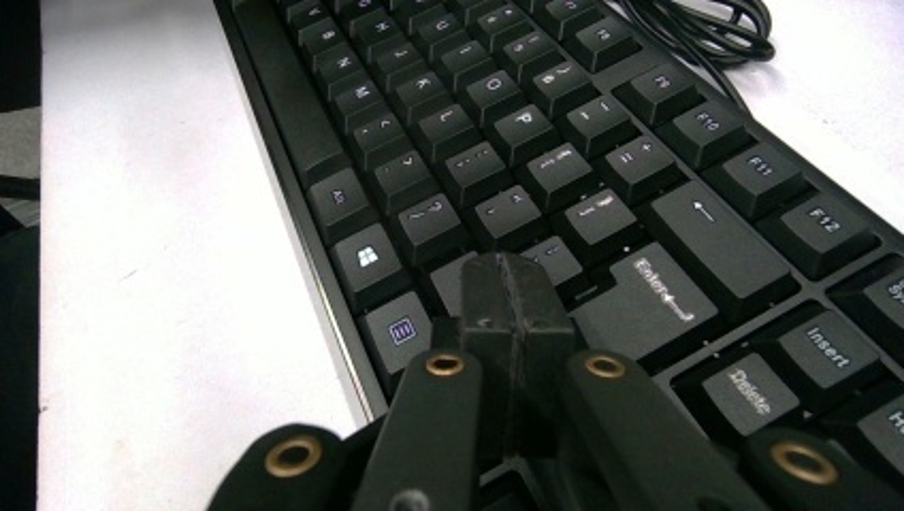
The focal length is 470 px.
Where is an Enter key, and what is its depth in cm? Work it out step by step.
Position in the image: (651, 297)
Edges: (614, 281), (679, 354)
Apparent size = sqrt((679 - 614)^2 + (354 - 281)^2) = 98 px
True size: about 2.1 cm
Distance from the camera = focal length * true size / apparent size = 470 * 2.1 / 98 = 10.1 cm
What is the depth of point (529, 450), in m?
0.077
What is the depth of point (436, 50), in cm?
16.2
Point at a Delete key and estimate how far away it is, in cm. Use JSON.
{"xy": [749, 390], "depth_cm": 9.3}
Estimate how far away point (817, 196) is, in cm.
11.0
